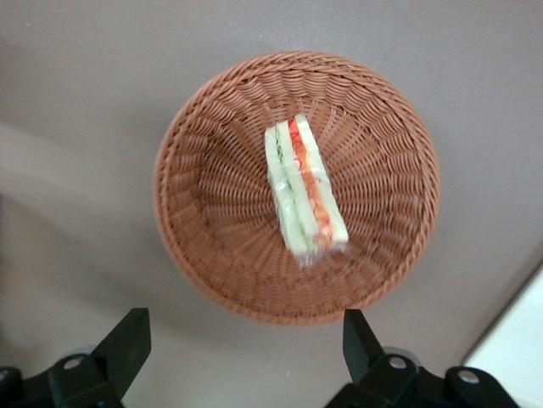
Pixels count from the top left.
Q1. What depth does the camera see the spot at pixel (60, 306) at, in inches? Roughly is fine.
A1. 18 in or so.

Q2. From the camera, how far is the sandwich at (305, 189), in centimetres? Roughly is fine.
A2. Maybe 29 cm.

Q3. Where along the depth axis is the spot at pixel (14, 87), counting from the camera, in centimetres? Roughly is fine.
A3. The spot at pixel (14, 87) sits about 37 cm away.

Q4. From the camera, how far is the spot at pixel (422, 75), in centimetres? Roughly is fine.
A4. Approximately 34 cm.

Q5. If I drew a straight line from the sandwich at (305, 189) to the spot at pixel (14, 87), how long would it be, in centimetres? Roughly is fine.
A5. roughly 35 cm

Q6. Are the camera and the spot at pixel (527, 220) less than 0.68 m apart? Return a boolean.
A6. True

